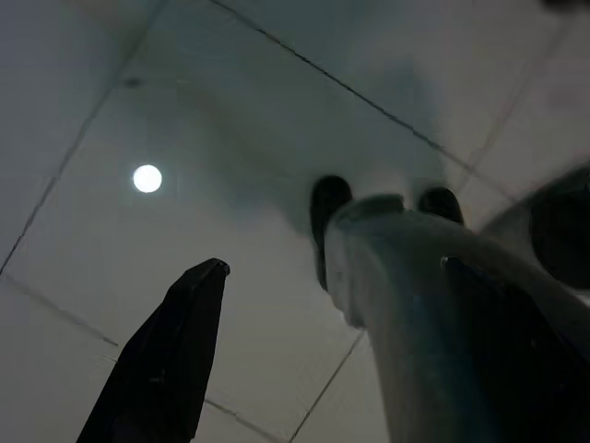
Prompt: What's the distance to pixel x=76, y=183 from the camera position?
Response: Seen from the camera, pixel x=76, y=183 lies at a depth of 22.5 inches.

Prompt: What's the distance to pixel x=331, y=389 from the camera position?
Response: Seen from the camera, pixel x=331, y=389 lies at a depth of 24.8 inches.

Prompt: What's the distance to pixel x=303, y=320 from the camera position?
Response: Seen from the camera, pixel x=303, y=320 lies at a depth of 24.2 inches.

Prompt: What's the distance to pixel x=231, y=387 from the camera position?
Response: Seen from the camera, pixel x=231, y=387 lies at a depth of 24.4 inches.

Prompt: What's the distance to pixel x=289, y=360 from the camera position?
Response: Seen from the camera, pixel x=289, y=360 lies at a depth of 24.5 inches.

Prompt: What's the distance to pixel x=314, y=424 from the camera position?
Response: Seen from the camera, pixel x=314, y=424 lies at a depth of 24.9 inches.

